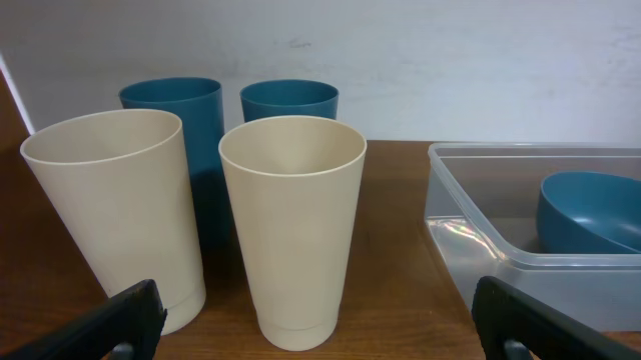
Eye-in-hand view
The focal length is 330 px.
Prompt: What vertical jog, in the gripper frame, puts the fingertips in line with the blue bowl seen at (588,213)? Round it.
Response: Down: 13 cm.

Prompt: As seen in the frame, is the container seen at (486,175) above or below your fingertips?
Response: Above.

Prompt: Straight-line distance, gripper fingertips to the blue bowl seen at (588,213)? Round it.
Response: Roughly 43 cm.

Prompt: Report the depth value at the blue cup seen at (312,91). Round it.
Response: Roughly 33 cm.

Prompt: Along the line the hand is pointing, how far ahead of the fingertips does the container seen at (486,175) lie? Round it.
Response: Roughly 28 cm.

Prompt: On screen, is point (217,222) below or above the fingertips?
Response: Above.

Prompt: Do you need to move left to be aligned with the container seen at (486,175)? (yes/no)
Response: No.

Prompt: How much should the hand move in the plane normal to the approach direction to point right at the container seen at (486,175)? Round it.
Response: Right: 20 cm; down: 9 cm.

